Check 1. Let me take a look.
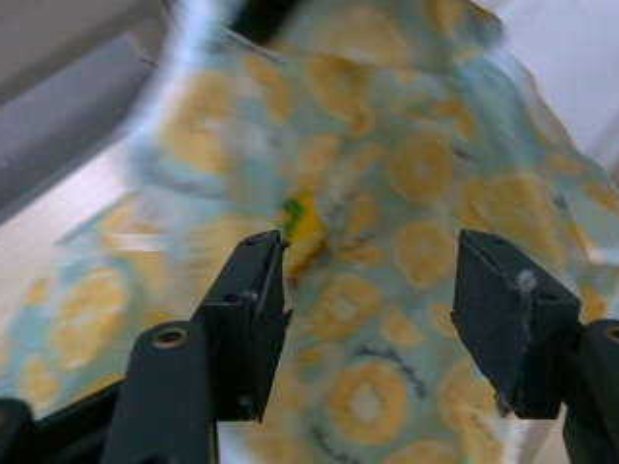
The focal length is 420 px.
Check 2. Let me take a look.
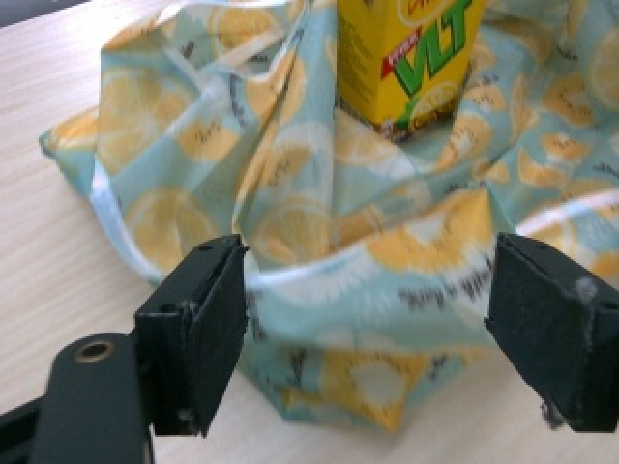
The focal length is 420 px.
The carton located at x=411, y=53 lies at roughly 21 cm from the camera.
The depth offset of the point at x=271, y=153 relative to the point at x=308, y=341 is 6 cm.
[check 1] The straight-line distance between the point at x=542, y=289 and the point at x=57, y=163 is 194 cm.
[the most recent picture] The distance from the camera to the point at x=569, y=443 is 17 cm.
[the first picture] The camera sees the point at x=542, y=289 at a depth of 7 cm.
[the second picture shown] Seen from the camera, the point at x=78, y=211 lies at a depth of 25 cm.
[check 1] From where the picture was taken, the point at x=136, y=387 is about 6 cm away.
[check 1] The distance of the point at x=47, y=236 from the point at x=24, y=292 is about 6 cm.
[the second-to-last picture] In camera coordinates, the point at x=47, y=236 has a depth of 40 cm.
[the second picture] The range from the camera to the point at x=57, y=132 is 19 cm.
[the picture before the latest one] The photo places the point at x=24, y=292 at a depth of 36 cm.
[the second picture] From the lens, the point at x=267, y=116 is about 20 cm away.
